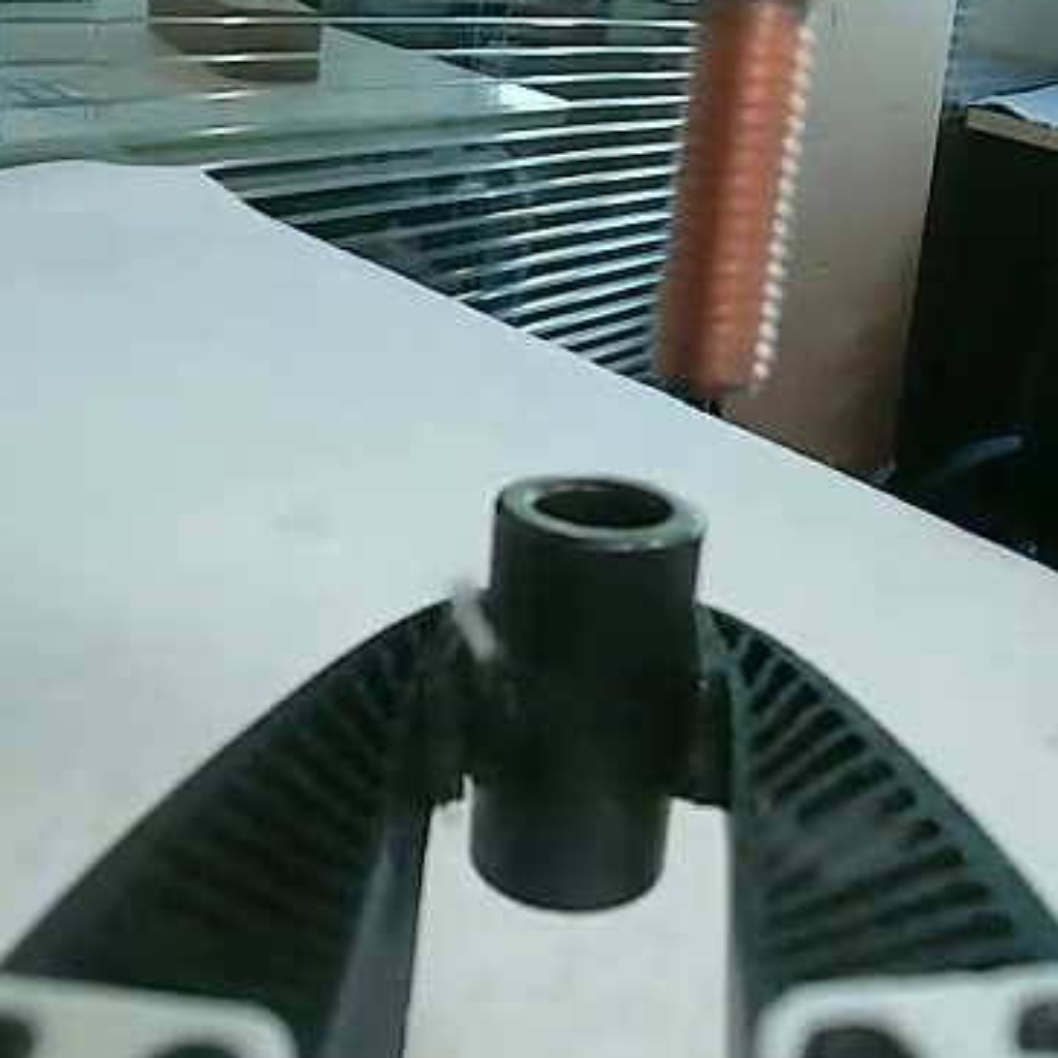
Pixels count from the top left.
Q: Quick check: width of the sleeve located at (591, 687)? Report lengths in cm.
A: Approx. 2.3cm.
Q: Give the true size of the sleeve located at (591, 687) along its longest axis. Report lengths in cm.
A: Approx. 4.3cm.
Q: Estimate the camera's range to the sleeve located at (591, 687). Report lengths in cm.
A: Approx. 12.6cm.
